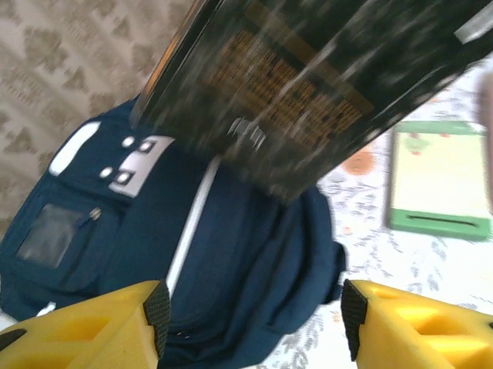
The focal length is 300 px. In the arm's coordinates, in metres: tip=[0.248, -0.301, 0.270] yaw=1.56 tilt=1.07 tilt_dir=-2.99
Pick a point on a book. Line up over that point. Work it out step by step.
Book: pixel (300, 84)
Where the gripper would land: (328, 355)
Gap right in the picture ≈ 0.023 m, after correcting for the viewing angle (in raw pixels, the point is left of the landing spot)
Gap up in the picture ≈ 0.134 m
Picture right, in the arm's axes = (cos(yaw), sin(yaw)) = (cos(1.56), sin(1.56)) = (0.011, 1.000)
Picture up, in the arm's axes = (-sin(yaw), cos(yaw)) = (-1.000, 0.011)
Move = gap right · picture right + gap up · picture up = 0.023 · (0.011, 1.000) + 0.134 · (-1.000, 0.011) = (-0.134, 0.024) m
Target = tip + move = (0.248, -0.301) + (-0.134, 0.024) = (0.114, -0.277) m
Length of the move = √((-0.134)² + 0.024²) = 0.136 m
Lined up before the move (within 0.02 m)? 0.136 ≥ 0.02, so no
